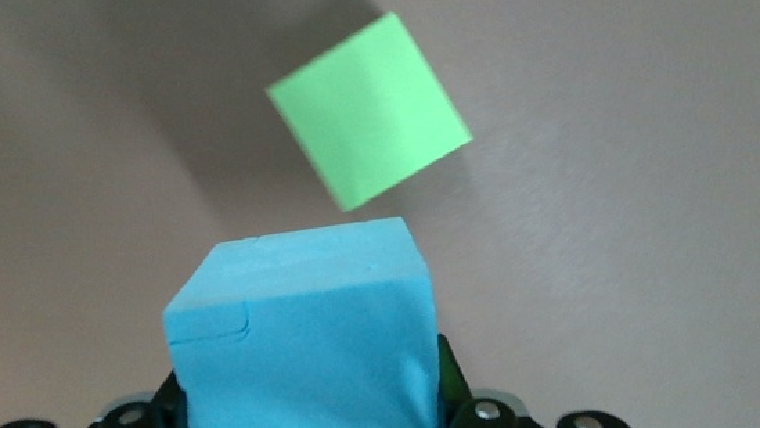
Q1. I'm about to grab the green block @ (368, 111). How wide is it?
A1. 6.0cm.

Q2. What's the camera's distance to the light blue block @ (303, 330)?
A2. 11.5cm.

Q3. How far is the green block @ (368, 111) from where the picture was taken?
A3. 21.2cm.

